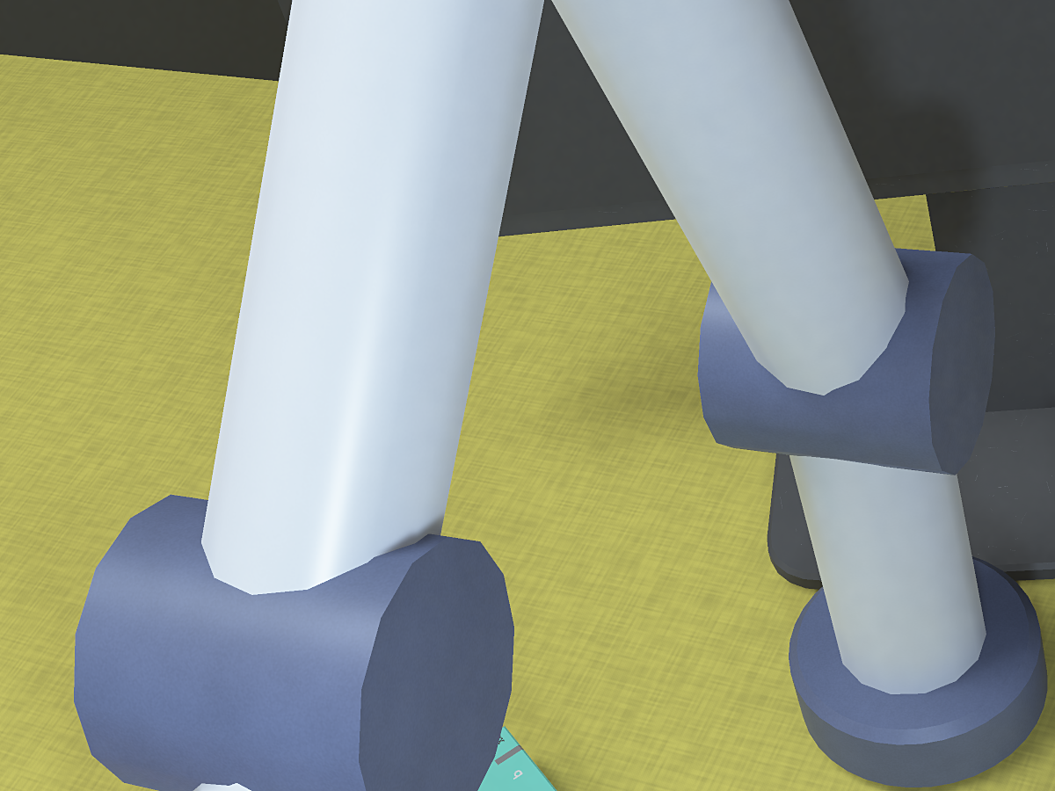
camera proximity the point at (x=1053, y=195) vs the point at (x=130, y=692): The point at (x=130, y=692).
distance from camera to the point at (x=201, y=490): 1071 millimetres.
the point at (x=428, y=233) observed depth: 488 millimetres.
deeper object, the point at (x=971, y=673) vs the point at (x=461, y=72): The point at (x=971, y=673).
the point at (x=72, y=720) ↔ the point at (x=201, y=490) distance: 140 millimetres.
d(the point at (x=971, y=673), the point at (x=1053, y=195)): 193 millimetres.
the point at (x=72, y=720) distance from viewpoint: 982 millimetres.
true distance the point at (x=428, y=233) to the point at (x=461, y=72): 36 millimetres.
